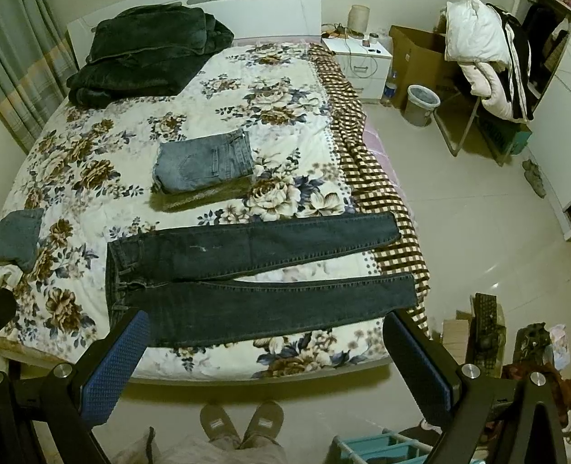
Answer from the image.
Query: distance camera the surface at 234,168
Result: 798 millimetres
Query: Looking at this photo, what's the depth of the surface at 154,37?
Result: 1153 millimetres
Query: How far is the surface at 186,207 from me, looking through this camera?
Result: 863 millimetres
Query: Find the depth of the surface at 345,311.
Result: 721 millimetres
